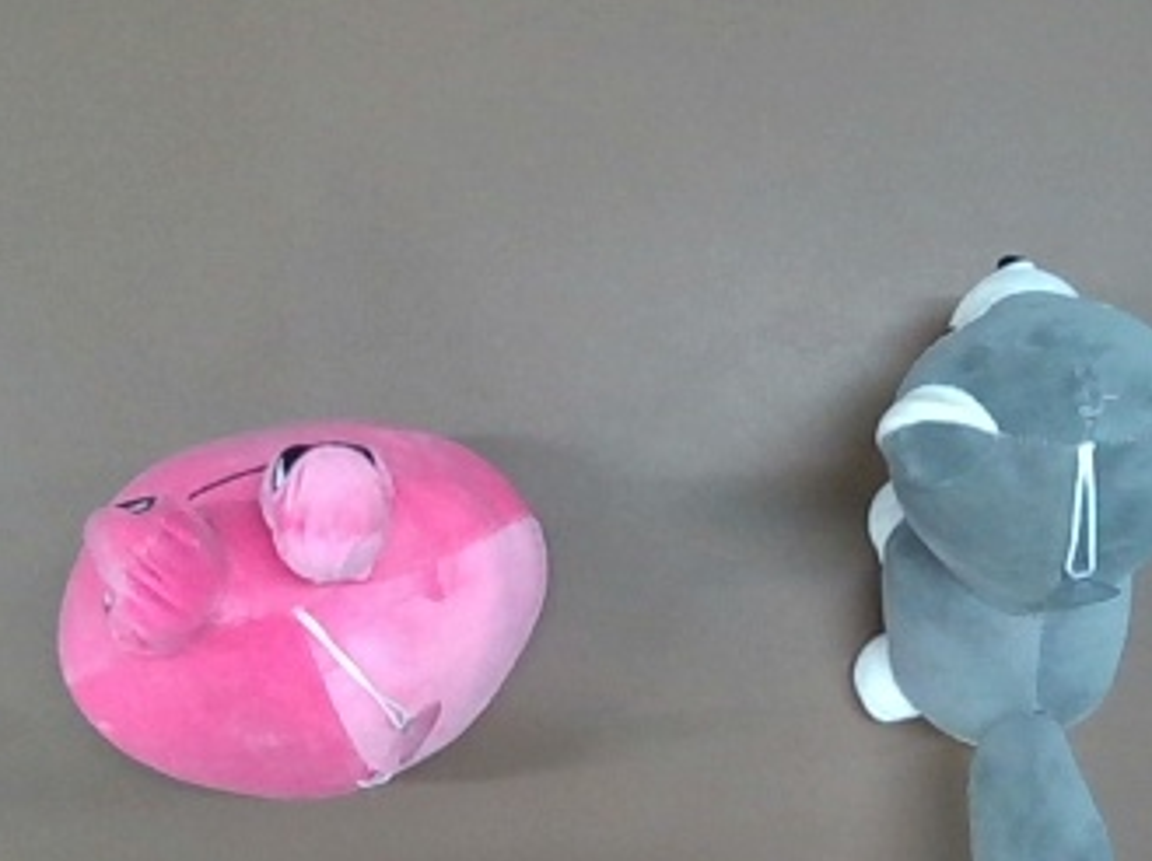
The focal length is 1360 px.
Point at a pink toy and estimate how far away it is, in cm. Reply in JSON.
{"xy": [299, 603], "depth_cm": 46.0}
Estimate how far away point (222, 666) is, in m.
0.473
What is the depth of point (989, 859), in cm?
52.7
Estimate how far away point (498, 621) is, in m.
0.522
